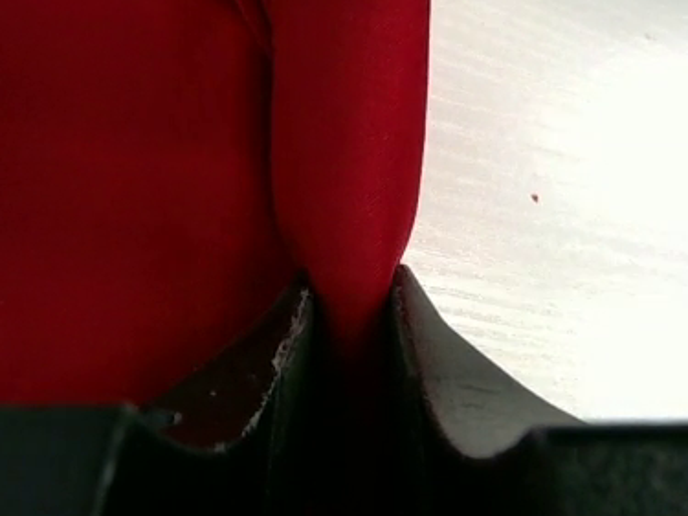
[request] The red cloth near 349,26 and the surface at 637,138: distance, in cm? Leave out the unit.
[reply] 10.3
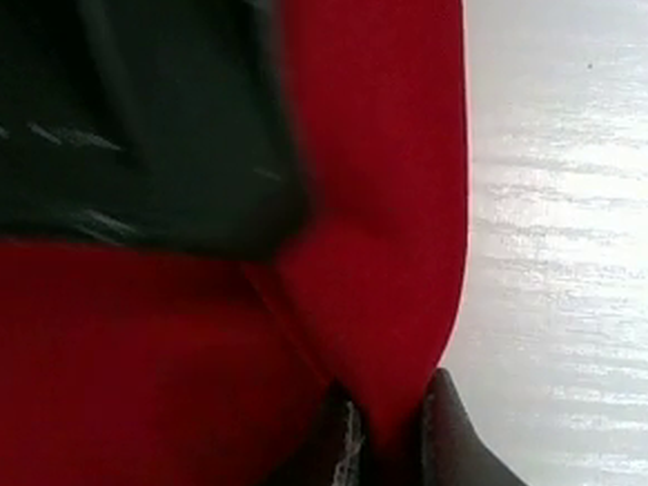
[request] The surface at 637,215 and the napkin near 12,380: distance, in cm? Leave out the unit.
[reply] 11.5
